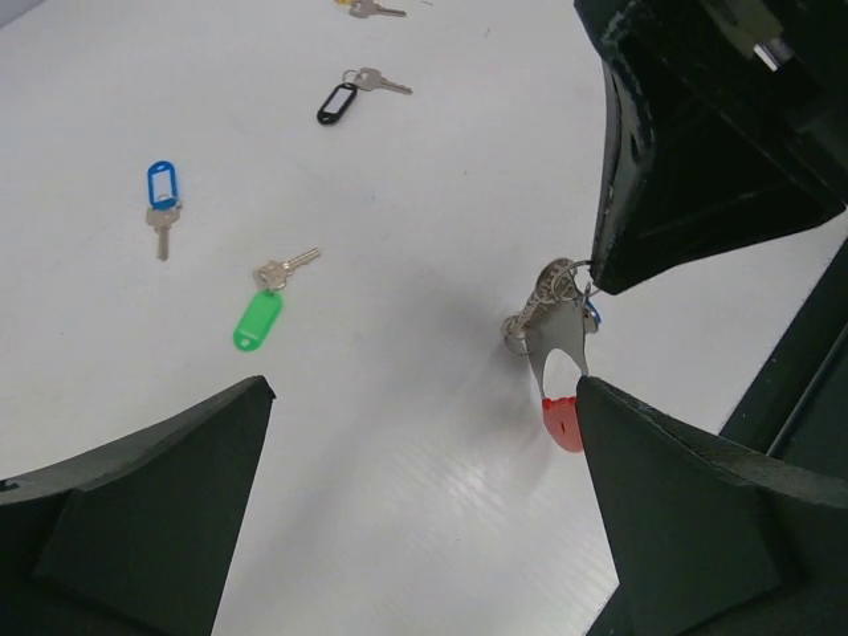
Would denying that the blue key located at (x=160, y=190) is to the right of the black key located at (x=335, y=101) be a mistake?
no
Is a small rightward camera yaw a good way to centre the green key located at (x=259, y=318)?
no
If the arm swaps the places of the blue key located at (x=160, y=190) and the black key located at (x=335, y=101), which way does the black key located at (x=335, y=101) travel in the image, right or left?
left
